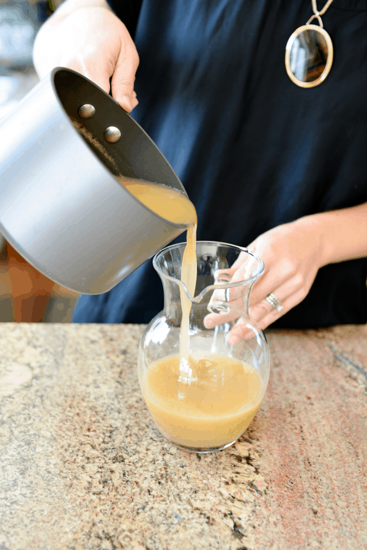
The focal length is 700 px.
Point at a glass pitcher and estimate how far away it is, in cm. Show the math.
Position in the image: (213, 359)
Endpoints: (200, 452), (211, 241)
Apparent span = √((211 − 200)² + (452 − 241)²) = 211 px
Physical span ≈ 16.2 cm
Distance from the camera = focal length × physical span / apparent span = 700 × 16.2 / 211 = 53.7 cm
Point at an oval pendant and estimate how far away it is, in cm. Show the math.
Position in the image: (309, 55)
Endpoints: (305, 87), (312, 25)
Apparent span = √((312 − 305)² + (87 − 25)²) = 62 px
Physical span ≈ 5.7 cm
Distance from the camera = focal length × physical span / apparent span = 700 × 5.7 / 62 = 64.4 cm
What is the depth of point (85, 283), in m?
0.46
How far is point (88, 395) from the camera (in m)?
0.59
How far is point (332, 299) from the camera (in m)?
0.73
